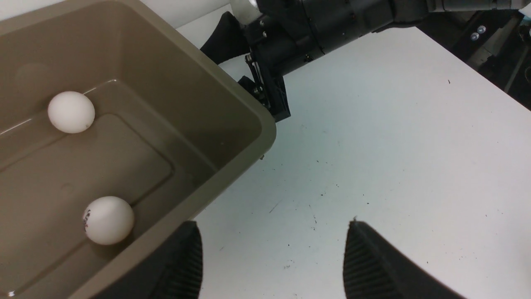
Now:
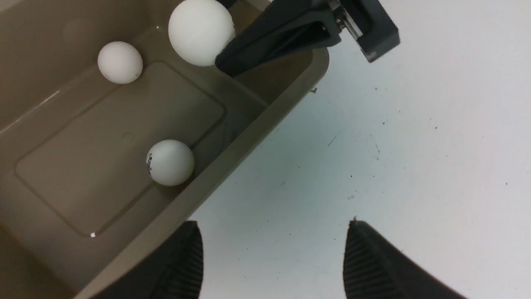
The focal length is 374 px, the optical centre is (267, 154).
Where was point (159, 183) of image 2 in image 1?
[94, 241]
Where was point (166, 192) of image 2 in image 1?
[100, 251]
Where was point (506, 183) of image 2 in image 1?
[427, 261]
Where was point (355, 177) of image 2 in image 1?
[293, 246]
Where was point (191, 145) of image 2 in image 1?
[133, 203]
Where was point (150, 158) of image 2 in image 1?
[87, 215]
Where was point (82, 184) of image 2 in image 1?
[9, 235]
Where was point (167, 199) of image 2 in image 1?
[101, 259]
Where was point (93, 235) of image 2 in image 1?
[11, 294]
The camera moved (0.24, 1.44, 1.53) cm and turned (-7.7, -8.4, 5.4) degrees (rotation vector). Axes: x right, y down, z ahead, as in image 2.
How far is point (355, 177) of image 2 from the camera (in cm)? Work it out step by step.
Same point in image 1: (293, 246)
Lens distortion: small
Corrected for the turn = (293, 246) rotated by (7.7, 8.4, -5.4) degrees = (354, 190)
Disparity in y = 190 - 177 = 13 px
Pixels from centre = 190 - 154 = 36 px
Depth = (focal length * move down - pixels from centre * move ahead) / disparity = (374 * 1.44 - 36 * 1.53) / 13 = (538.56 - 55.08) / 13 = 483.48 / 13 = 37.2 cm
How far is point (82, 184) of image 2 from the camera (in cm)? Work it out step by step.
Same point in image 1: (9, 235)
Lens distortion: small
Corrected for the turn = (9, 235) rotated by (7.7, 8.4, -5.4) degrees = (93, 198)
Disparity in y = 198 - 184 = 14 px
Pixels from centre = 198 - 154 = 44 px
Depth = (focal length * move down - pixels from centre * move ahead) / disparity = (374 * 1.44 - 44 * 1.53) / 14 = (538.56 - 67.32) / 14 = 471.24 / 14 = 33.7 cm
